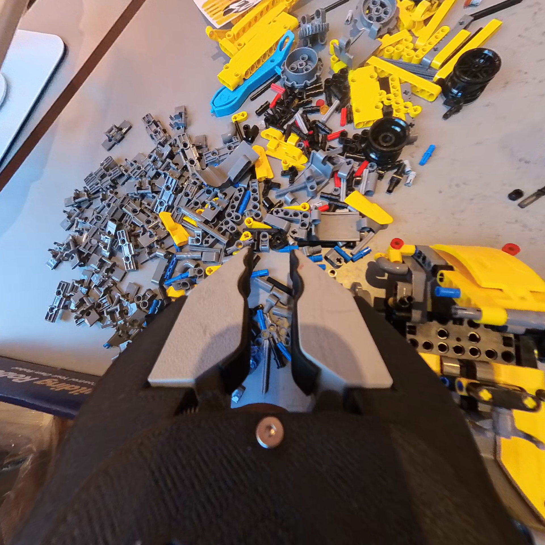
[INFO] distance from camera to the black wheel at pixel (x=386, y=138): 0.18 m.
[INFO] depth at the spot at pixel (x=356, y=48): 0.21 m.
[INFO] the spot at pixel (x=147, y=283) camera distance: 0.21 m.
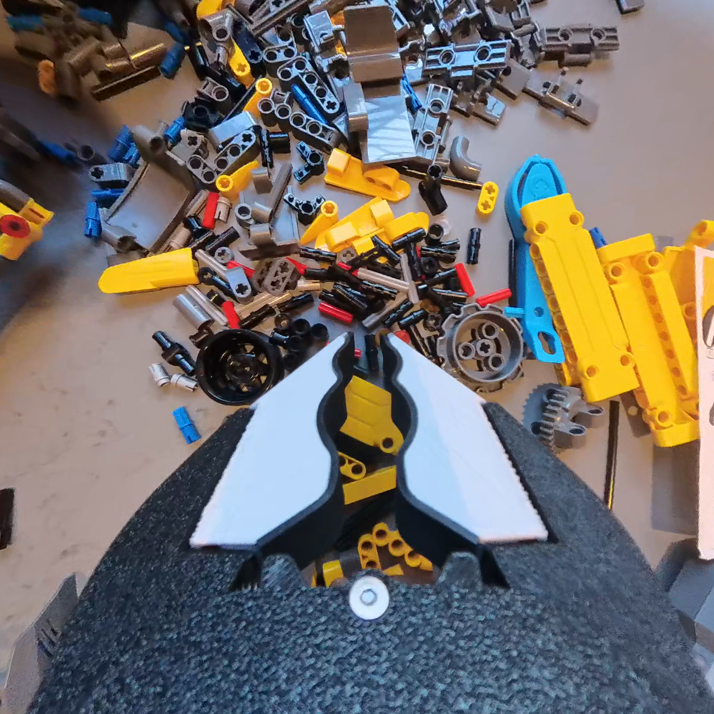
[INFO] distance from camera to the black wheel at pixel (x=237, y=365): 0.15 m.
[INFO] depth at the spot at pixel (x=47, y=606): 0.13 m.
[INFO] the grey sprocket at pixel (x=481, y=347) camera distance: 0.15 m.
